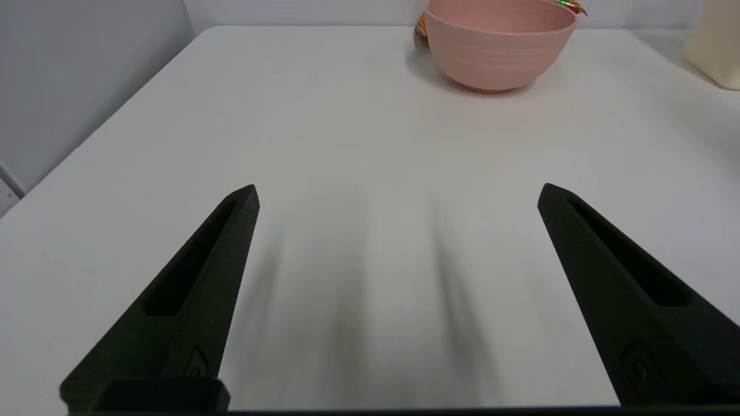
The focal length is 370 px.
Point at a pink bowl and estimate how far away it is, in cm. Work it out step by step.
Position in the image: (497, 38)
Edge pixels: (430, 46), (564, 46)
Apparent size = 564 - 430 = 134 px
Physical size ≈ 12.4 cm
Distance from the camera = focal length · physical size / apparent size = 370 · 12.4 / 134 = 34.2 cm
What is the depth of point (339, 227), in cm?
24.8
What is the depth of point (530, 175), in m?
0.29
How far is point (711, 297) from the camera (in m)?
0.21
